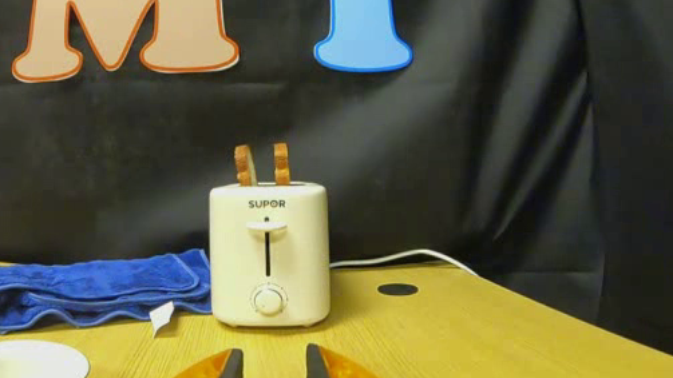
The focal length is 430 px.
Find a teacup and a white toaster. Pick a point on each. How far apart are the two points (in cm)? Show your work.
Teacup: at (19, 375), depth ≈ 23.0 cm
White toaster: at (269, 259), depth ≈ 48.0 cm
Offset across the image ≈ 17.9 cm
Depth offset = 48.0 - 23.0 = 25.0 cm
Distance = √(offset across the image² + depth offset²) = √(17.9² + 25.0²) = 30.7 cm
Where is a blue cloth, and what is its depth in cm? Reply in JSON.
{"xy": [91, 293], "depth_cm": 52.4}
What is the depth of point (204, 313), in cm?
54.9
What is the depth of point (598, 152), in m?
0.70
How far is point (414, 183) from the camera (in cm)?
78.6
